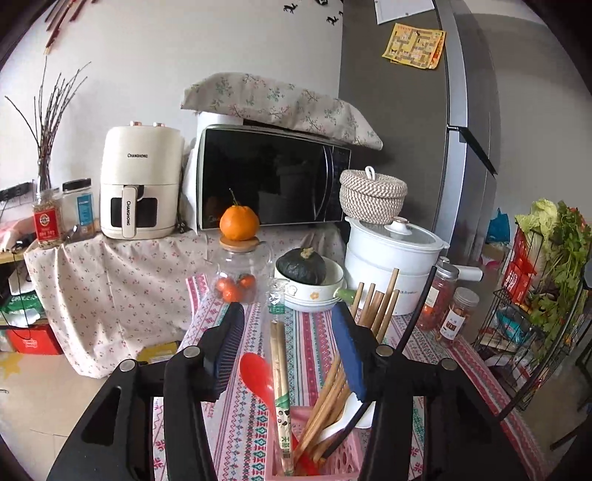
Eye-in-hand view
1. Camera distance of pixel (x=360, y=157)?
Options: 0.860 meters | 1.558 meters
0.860 meters
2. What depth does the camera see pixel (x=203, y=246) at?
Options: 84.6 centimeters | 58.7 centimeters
58.7 centimeters
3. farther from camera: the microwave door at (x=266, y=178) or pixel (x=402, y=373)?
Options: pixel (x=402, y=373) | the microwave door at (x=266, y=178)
the microwave door at (x=266, y=178)
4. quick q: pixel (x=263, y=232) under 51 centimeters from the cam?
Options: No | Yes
No
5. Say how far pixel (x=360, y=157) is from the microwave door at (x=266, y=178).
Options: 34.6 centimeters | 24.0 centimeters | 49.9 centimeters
49.9 centimeters
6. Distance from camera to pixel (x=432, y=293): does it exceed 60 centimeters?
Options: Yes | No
No
